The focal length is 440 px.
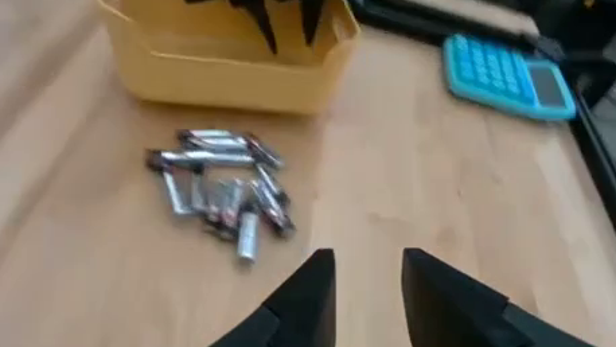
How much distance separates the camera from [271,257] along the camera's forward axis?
0.308 meters

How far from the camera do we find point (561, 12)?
204.4cm

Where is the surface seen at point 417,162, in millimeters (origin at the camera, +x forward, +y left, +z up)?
(412, -105, 11)

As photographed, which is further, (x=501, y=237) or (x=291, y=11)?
(x=291, y=11)

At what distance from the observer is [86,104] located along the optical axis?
36.5cm

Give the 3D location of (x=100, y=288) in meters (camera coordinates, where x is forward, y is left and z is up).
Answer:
(0.267, 0.127, -0.071)

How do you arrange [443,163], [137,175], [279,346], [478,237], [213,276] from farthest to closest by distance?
1. [443,163]
2. [478,237]
3. [137,175]
4. [213,276]
5. [279,346]

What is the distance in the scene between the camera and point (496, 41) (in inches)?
23.17

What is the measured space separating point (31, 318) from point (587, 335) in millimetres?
385

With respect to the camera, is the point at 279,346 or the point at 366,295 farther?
the point at 366,295

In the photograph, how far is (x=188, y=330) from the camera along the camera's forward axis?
26.2 cm

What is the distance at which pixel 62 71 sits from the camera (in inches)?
15.11

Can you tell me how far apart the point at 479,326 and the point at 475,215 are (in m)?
0.342

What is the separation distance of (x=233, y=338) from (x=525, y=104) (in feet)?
1.672

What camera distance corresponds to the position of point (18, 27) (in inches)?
16.13

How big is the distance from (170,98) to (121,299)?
0.564 ft

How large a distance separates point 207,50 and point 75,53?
0.390 ft

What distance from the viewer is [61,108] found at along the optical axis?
35.6cm

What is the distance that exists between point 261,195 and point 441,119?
0.236 metres

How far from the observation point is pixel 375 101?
0.460 meters

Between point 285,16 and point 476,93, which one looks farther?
point 476,93

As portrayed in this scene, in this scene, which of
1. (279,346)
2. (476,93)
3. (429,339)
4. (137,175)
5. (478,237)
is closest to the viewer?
(279,346)

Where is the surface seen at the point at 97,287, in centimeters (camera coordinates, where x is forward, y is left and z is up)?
(26.7, 12.9, -7.0)
